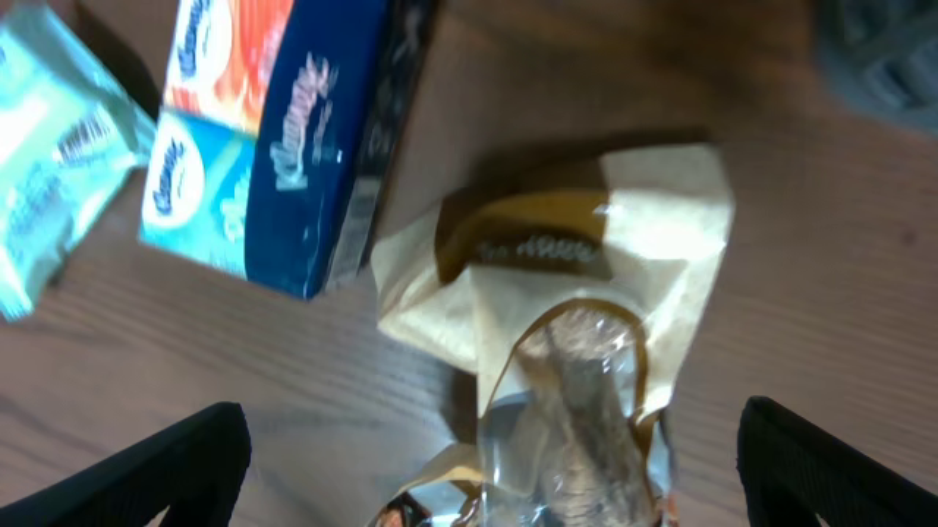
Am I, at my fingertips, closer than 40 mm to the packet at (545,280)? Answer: no
